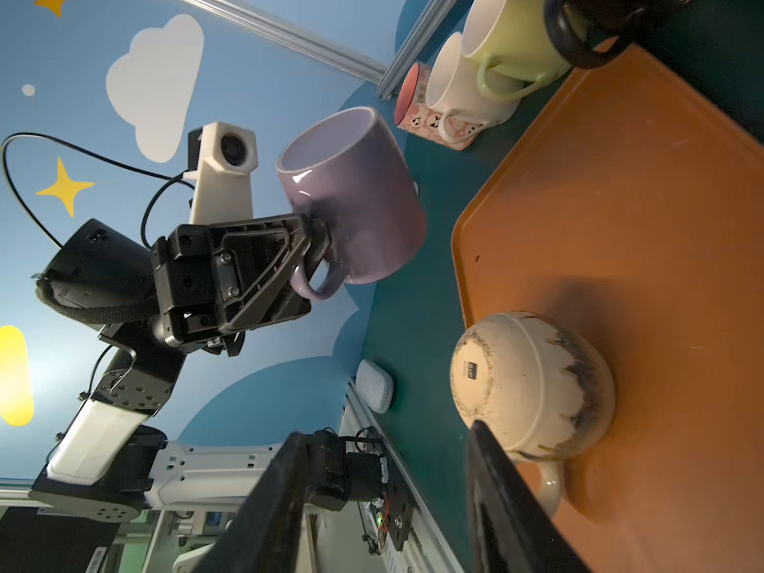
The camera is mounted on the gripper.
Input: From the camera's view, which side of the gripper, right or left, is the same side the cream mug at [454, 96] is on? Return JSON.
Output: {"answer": "right"}
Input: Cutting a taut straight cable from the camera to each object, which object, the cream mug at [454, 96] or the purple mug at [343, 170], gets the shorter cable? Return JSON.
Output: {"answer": "the purple mug"}
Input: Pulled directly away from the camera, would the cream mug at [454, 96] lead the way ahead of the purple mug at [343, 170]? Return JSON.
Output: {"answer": "yes"}
